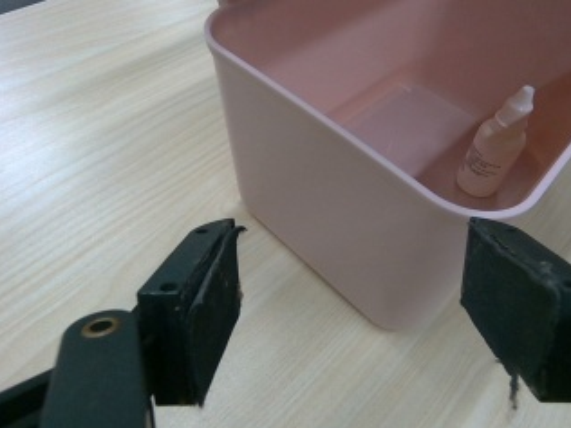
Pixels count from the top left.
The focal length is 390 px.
In the real world, how long is the small white bottle? In centimetres, please.
Answer:
~8.3 cm
Would a ruler show the small white bottle as wider than 5.9 cm? Reply YES or NO.
Answer:
NO
